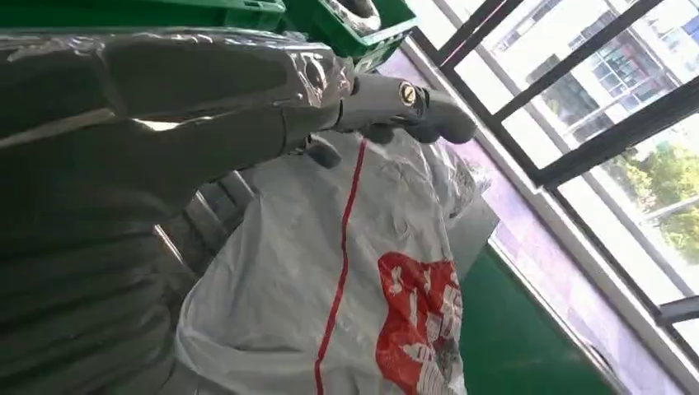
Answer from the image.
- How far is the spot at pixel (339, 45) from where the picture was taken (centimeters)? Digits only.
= 54.0
